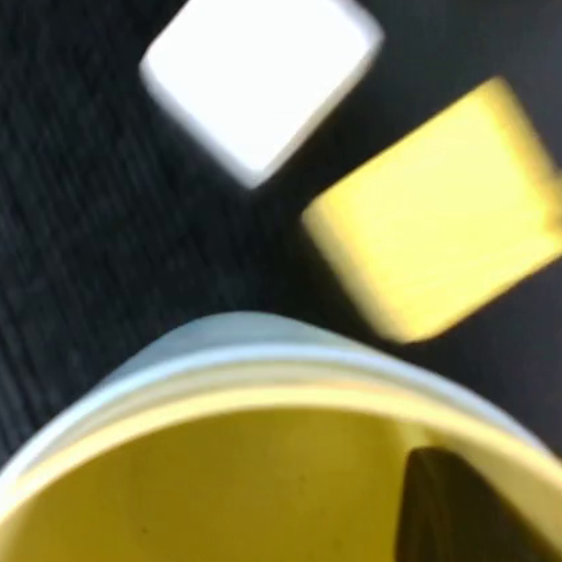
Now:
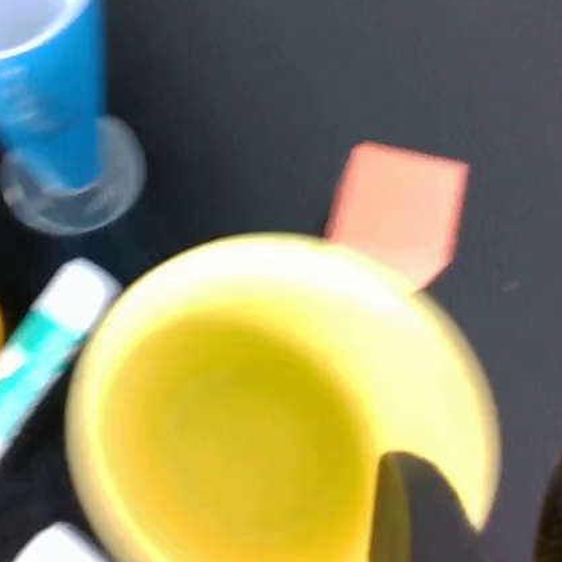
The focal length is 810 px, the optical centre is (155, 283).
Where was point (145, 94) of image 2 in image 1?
out of view
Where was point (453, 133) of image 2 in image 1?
out of view
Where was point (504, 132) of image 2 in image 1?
out of view
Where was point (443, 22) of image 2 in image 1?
out of view
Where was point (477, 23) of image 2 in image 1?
out of view
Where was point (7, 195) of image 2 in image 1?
out of view
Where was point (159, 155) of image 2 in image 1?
out of view
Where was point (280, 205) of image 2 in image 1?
out of view
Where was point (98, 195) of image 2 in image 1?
out of view
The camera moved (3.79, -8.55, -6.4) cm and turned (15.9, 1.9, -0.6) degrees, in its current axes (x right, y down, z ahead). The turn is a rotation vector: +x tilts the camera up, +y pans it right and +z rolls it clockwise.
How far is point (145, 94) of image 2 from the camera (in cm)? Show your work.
In image 1: out of view, so can't triangulate
Depth by eye ~ 33.0 cm
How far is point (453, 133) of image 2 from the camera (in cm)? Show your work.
In image 1: out of view, so can't triangulate
Depth by eye ~ 31.9 cm
